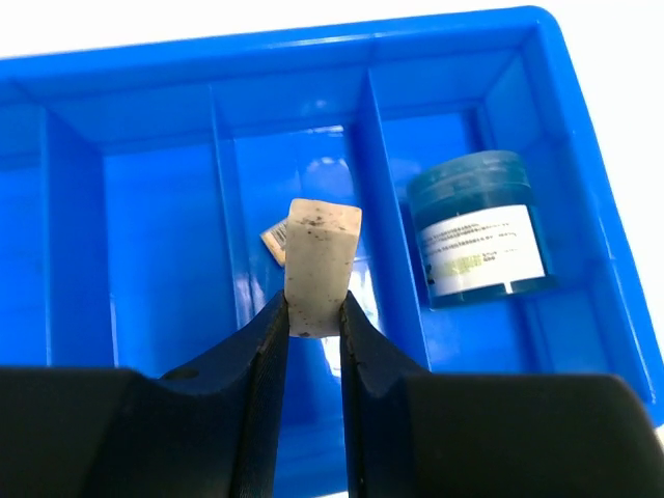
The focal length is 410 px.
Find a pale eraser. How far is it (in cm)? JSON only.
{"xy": [323, 265], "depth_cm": 11.8}
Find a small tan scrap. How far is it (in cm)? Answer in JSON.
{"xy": [275, 237], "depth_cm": 23.0}
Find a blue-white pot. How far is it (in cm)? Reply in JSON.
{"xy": [476, 222], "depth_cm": 19.3}
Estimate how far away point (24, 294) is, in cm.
23.5
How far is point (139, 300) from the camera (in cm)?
23.8
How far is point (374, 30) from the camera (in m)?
0.19
